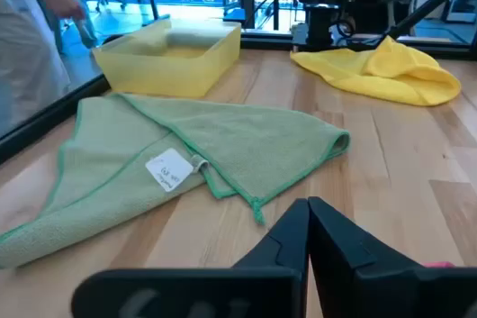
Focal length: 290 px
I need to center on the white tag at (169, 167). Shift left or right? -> left
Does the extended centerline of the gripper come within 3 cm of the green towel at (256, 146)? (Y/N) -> N.
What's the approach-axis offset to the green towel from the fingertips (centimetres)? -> 24.4
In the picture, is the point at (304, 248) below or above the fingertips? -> Below.
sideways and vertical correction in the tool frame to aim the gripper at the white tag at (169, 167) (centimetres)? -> 12.5 left, 5.6 down
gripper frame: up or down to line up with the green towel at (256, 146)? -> down
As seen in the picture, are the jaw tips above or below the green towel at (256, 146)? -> Below.
